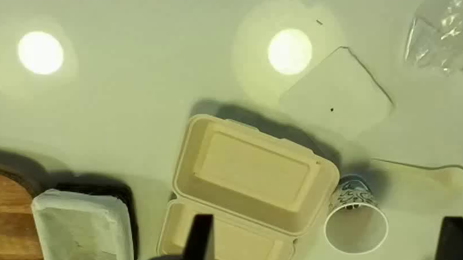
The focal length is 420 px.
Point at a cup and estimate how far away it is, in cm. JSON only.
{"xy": [355, 223], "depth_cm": 65.4}
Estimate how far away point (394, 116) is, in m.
0.604
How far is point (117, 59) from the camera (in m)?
0.622
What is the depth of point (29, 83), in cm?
66.2
